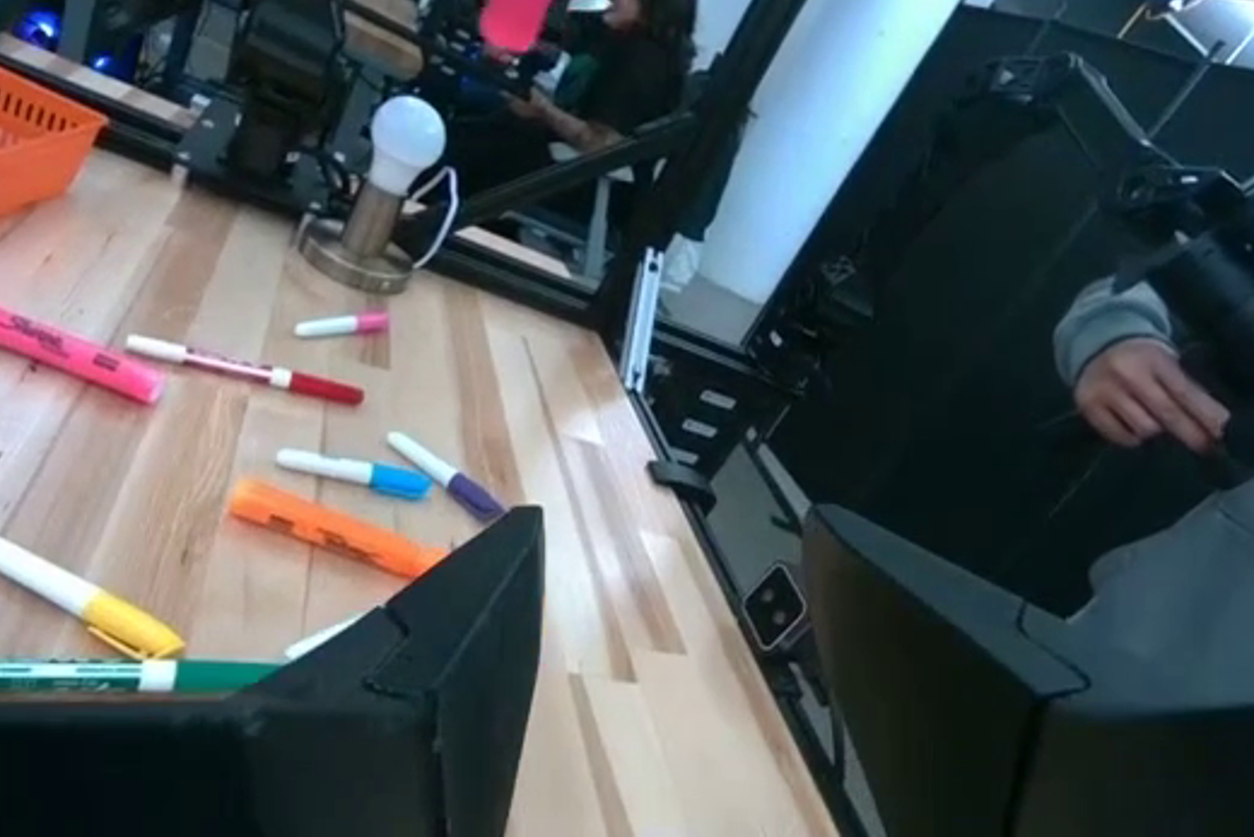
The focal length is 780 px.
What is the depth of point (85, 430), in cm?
37.8
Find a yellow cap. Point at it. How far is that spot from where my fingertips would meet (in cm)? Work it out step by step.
Where the fingertips would meet: pixel (682, 547), depth ~ 11.0 cm
Yellow cap: pixel (126, 628), depth ~ 29.5 cm
Forward = object depth - fingertip depth = 29.5 - 11.0 = 18.5 cm
Right of the fingertips ~ -19.4 cm
Down from the fingertips ~ 6.4 cm
Distance = sqrt(forward**2 + right**2 + down**2) = sqrt(18.5**2 + (-19.4)**2 + 6.4**2) = 27.6 cm
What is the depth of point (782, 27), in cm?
70.2
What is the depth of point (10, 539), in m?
0.31
